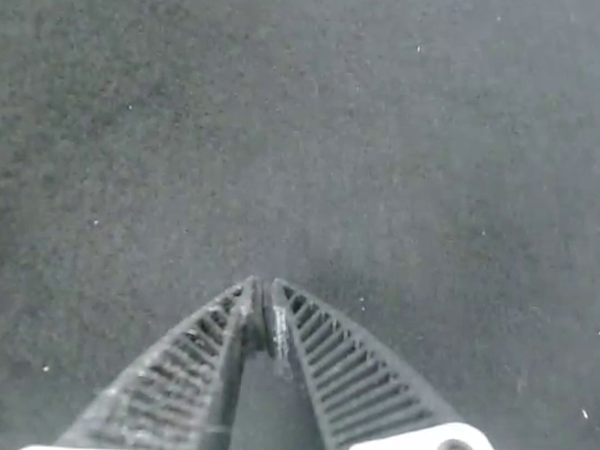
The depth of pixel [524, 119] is 216 mm.
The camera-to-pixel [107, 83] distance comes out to 189 mm.
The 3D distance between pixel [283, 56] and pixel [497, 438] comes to 165 mm.
